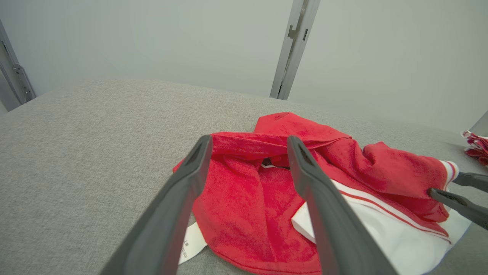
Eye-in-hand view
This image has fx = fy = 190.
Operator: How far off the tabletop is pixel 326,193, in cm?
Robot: Its height is 12.1 cm.
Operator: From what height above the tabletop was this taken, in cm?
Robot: It's 17.6 cm up.
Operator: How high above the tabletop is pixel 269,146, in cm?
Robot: Its height is 5.0 cm.
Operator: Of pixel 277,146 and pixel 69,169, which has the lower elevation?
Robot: Pixel 69,169 is lower.
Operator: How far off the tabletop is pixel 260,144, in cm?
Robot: Its height is 5.1 cm.
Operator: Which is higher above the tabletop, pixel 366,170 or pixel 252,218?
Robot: Pixel 366,170 is higher.
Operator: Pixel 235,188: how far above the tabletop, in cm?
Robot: Its height is 2.0 cm.
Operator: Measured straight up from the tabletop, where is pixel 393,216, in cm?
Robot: Its height is 1.6 cm.
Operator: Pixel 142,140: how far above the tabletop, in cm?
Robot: Its height is 0.0 cm.
